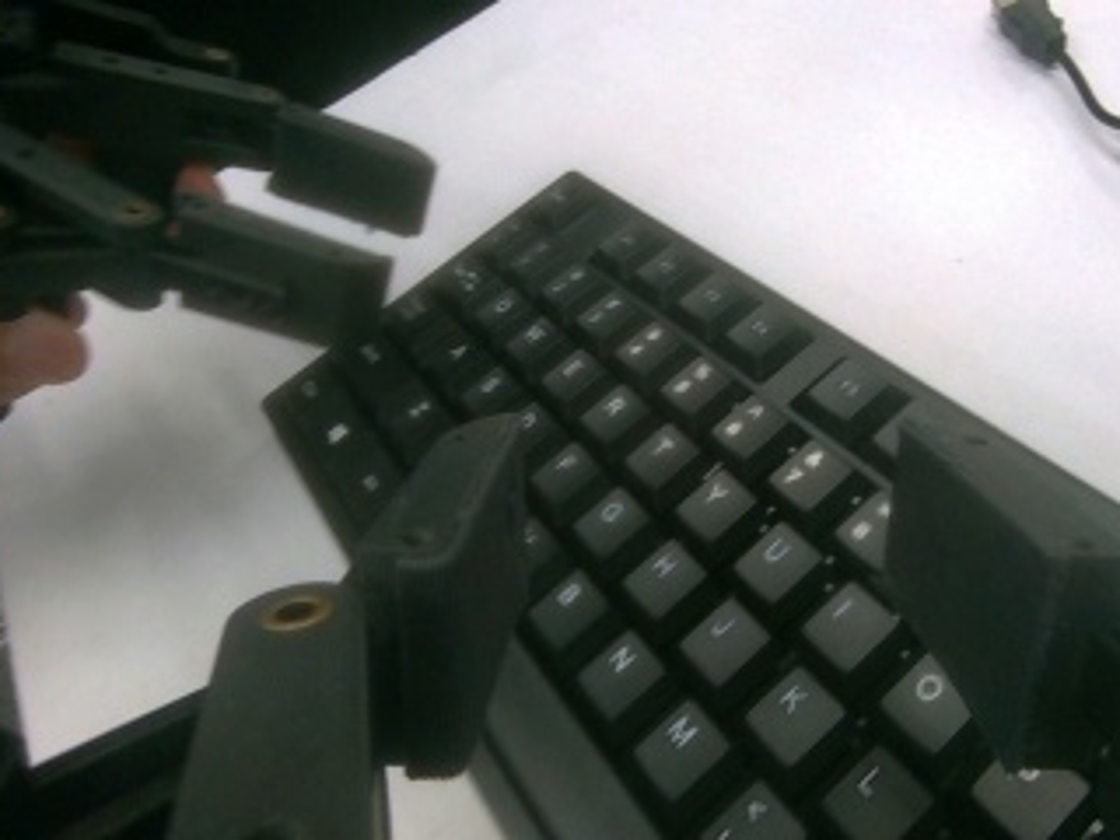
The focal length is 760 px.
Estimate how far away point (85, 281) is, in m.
0.14
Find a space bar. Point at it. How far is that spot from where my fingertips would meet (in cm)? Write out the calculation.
Where the fingertips would meet: at (699, 464), depth ≈ 11.2 cm
Space bar: at (572, 789), depth ≈ 14.0 cm
Ahead = object depth − fingertip depth = 14.0 − 11.2 = 2.8 cm
Right of the fingertips ≈ -2.1 cm
Down from the fingertips ≈ 6.2 cm
Straight-line distance = √(ahead² + right² + down²) = √(2.8² + (-2.1)² + 6.2²) = 7.1 cm
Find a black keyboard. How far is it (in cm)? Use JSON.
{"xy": [729, 708], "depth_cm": 14.1}
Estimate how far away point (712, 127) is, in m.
0.29
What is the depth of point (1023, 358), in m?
0.19
